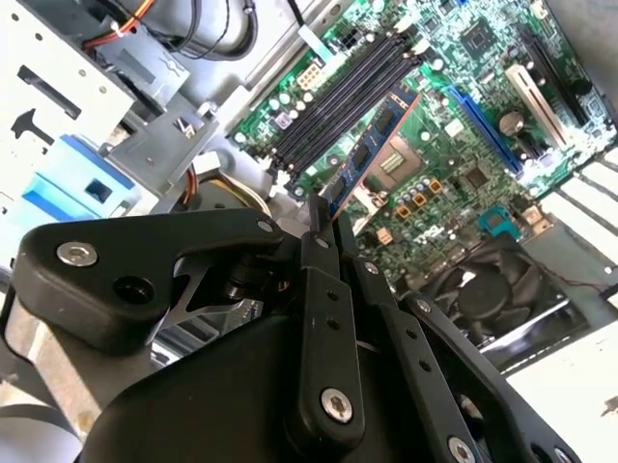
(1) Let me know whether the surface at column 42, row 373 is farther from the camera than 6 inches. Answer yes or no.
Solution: No
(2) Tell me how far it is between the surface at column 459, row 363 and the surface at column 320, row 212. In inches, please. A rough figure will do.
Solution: That's roughly 3 inches.
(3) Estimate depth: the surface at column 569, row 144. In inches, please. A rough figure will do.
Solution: Estimated at 13 inches.
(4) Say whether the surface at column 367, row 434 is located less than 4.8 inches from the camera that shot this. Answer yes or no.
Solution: Yes
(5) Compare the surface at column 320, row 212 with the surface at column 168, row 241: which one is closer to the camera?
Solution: The surface at column 168, row 241 is the nearer one.
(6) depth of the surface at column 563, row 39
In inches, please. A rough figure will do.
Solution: Around 12 inches.
